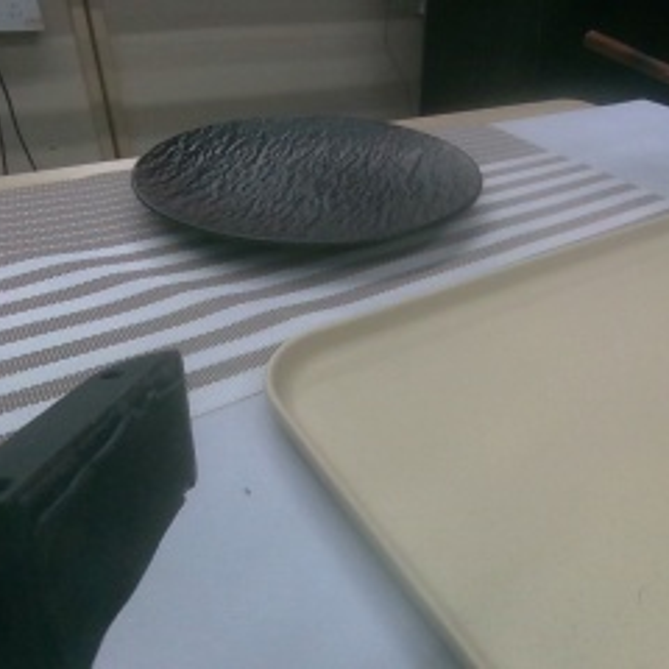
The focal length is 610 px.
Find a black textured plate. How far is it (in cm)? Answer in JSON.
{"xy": [305, 177], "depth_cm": 39.8}
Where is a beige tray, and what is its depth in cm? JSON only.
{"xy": [603, 388], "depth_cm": 24.7}
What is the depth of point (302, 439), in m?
0.201
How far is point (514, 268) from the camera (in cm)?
30.4
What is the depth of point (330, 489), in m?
0.189
